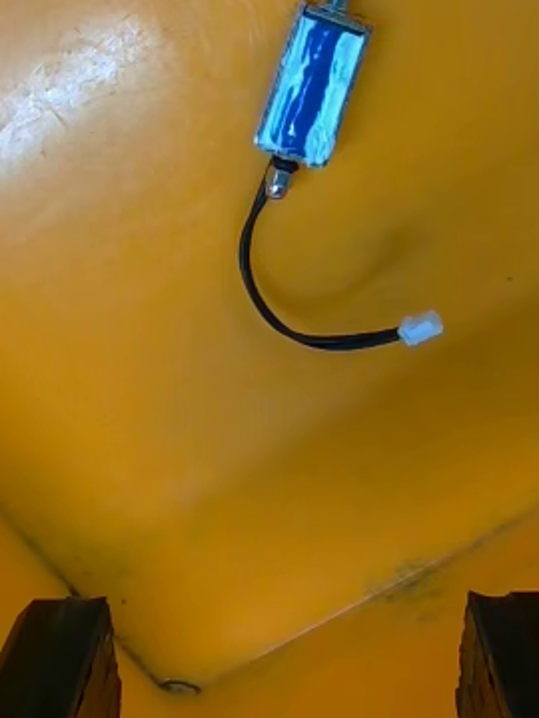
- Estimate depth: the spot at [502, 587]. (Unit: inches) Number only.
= 7.9
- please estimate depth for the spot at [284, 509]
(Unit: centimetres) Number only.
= 21.2
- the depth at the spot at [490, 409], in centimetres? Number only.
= 19.8
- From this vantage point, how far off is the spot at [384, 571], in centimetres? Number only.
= 22.0
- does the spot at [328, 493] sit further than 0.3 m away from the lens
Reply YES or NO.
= NO
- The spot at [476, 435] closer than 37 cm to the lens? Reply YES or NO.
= YES
